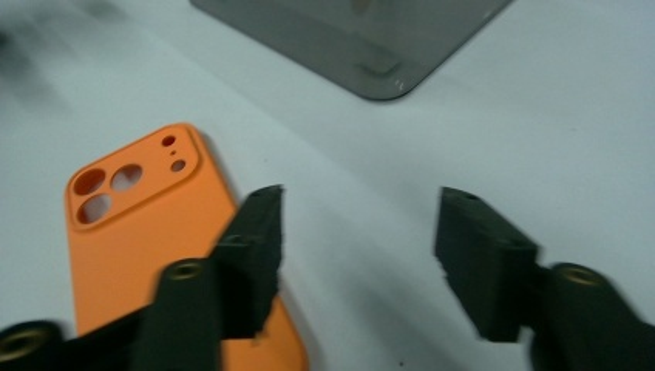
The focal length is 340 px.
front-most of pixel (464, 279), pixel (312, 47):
pixel (464, 279)
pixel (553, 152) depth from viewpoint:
15.3cm
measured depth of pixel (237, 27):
24.6cm
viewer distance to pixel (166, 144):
18.0cm
